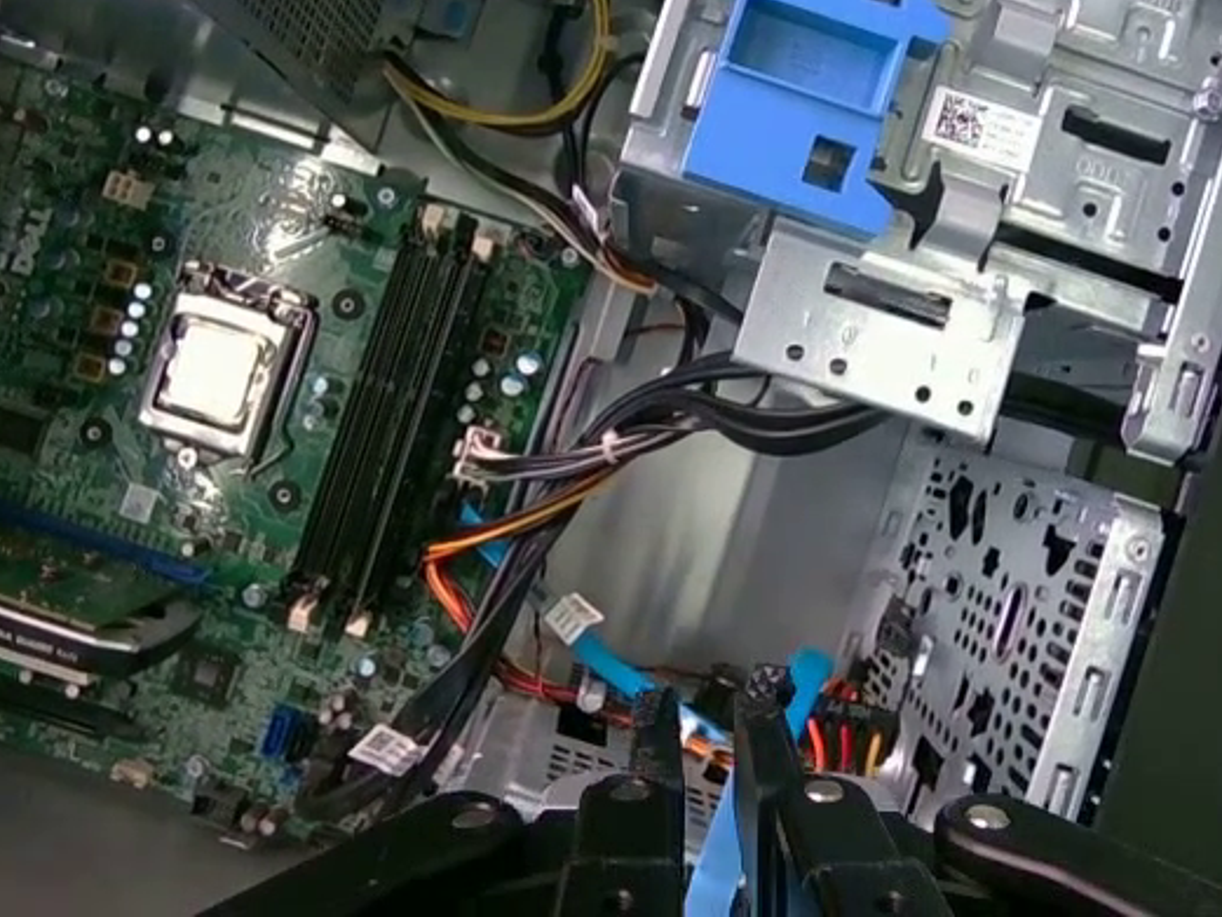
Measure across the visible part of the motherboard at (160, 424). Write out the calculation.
Real size ≈ 24.2 cm
Edges: (47, 754), (259, 140)
Size in pixels = sqrt((259 - 47)^2 + (754 - 140)^2) = 650 px
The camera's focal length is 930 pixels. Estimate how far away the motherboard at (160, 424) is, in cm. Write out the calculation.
Depth = focal length * real size / size in pixels = 930 * 24.2 / 650 = 34.6 cm
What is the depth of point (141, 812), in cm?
33.0
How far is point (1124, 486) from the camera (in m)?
0.202
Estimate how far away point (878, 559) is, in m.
0.366
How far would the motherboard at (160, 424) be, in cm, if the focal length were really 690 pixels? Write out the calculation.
Depth = focal length * real size / size in pixels = 690 * 24.2 / 650 = 25.7 cm
